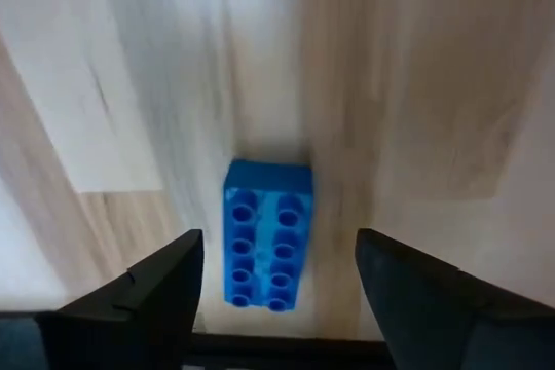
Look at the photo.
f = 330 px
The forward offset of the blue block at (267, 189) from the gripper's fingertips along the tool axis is 11 mm.
